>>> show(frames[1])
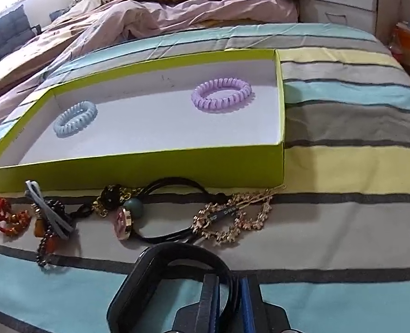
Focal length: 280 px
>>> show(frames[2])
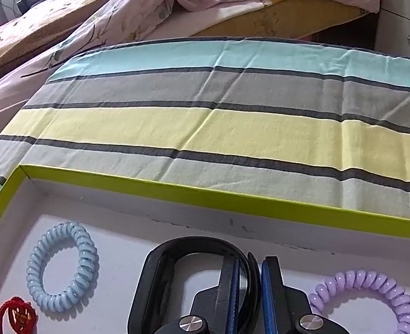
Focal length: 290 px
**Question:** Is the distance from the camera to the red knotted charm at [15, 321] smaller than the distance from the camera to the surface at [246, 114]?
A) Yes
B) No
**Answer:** A) Yes

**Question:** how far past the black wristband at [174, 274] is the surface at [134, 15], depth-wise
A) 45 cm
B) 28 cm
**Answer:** A) 45 cm

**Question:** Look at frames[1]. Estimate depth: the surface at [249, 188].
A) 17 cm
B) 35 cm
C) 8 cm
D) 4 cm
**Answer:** A) 17 cm

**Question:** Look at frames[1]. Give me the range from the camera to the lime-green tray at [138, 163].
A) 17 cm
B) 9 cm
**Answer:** A) 17 cm

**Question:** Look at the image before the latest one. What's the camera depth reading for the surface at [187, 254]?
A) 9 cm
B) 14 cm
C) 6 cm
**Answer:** B) 14 cm

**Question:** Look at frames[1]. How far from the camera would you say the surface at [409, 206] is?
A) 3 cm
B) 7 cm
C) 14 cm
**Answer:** C) 14 cm

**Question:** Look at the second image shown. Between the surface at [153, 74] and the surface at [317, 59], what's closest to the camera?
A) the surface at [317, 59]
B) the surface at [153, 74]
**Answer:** A) the surface at [317, 59]

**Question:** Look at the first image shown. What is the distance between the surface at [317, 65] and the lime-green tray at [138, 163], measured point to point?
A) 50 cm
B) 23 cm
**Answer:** B) 23 cm

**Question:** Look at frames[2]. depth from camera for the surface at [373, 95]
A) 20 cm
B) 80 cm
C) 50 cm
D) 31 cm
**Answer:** A) 20 cm

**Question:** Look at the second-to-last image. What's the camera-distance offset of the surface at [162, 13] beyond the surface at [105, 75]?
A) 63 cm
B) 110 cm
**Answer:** A) 63 cm

